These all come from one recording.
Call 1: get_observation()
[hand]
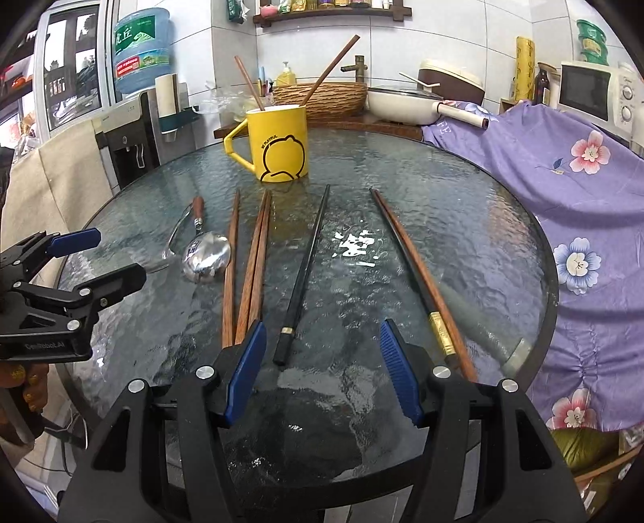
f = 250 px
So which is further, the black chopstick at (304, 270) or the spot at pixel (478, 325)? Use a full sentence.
Given the black chopstick at (304, 270) and the spot at pixel (478, 325), the farther one from the lens is the black chopstick at (304, 270).
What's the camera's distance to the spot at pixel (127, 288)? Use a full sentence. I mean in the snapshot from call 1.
From the look of it, the spot at pixel (127, 288) is 4.7 inches from the camera.
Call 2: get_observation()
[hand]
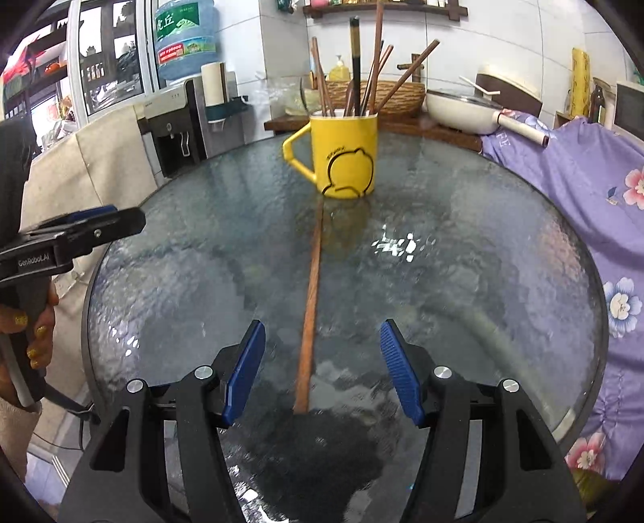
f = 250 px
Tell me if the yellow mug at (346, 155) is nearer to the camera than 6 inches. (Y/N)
N.
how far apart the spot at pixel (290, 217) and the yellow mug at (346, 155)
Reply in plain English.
Straight-line distance, the spot at pixel (290, 217) to the yellow mug at (346, 155): 3.9 inches.
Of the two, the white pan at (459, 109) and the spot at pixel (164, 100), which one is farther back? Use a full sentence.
Seen from the camera, of the white pan at (459, 109) and the spot at pixel (164, 100) the further one is the spot at pixel (164, 100).
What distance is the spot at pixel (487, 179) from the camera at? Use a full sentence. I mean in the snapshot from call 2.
The spot at pixel (487, 179) lies at roughly 14.1 inches from the camera.
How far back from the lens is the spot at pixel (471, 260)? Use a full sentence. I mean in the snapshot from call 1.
From where the picture was taken, the spot at pixel (471, 260) is about 7.8 inches away.
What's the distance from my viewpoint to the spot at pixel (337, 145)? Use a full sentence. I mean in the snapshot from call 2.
The range from the camera to the spot at pixel (337, 145) is 10.4 inches.
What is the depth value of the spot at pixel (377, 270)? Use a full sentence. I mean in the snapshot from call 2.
Seen from the camera, the spot at pixel (377, 270) lies at a depth of 8.3 inches.
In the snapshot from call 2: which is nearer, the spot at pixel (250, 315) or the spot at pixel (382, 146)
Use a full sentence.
From the camera's viewpoint, the closer of the spot at pixel (250, 315) and the spot at pixel (382, 146) is the spot at pixel (250, 315).
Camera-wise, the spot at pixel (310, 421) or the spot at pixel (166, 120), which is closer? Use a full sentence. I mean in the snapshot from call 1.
Between the spot at pixel (310, 421) and the spot at pixel (166, 120), the lens is nearest to the spot at pixel (310, 421).
